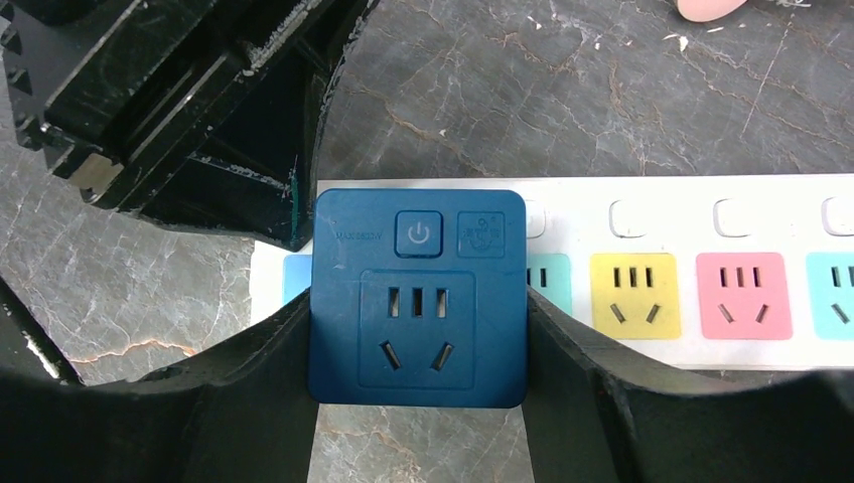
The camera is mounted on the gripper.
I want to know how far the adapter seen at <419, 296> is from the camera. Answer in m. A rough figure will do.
About 0.12 m.
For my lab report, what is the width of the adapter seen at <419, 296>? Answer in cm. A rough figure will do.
About 6 cm.
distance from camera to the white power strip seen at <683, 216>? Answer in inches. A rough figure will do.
About 7 in.
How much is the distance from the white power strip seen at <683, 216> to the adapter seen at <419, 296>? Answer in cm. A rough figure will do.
About 12 cm.
